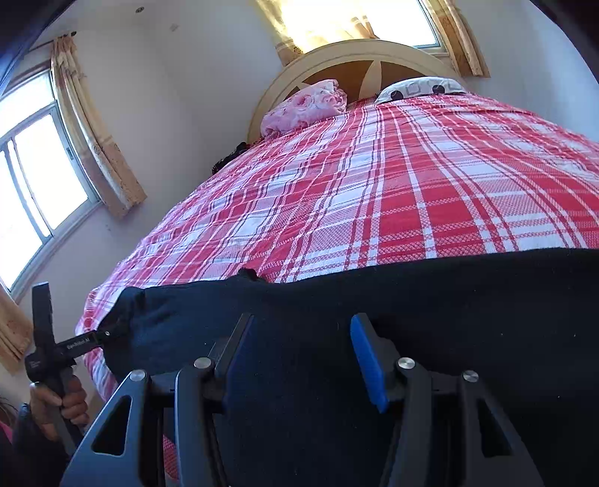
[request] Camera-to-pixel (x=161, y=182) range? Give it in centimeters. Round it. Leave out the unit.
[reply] 153
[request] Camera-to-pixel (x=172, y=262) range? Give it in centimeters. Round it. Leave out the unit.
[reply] 38
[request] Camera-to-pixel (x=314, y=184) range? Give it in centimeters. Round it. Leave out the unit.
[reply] 37
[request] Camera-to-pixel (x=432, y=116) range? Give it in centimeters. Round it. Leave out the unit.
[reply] 52
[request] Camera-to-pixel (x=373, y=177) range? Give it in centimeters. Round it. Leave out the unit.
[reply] 29
